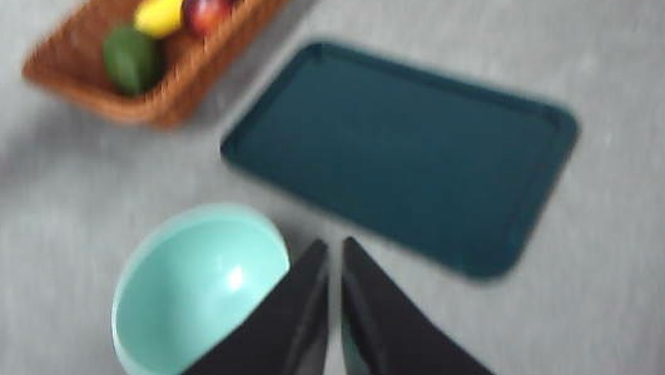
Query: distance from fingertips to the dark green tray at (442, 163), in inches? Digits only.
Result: 12.9
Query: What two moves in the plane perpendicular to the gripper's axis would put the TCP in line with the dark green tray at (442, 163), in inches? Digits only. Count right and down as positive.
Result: 3.4, 4.7
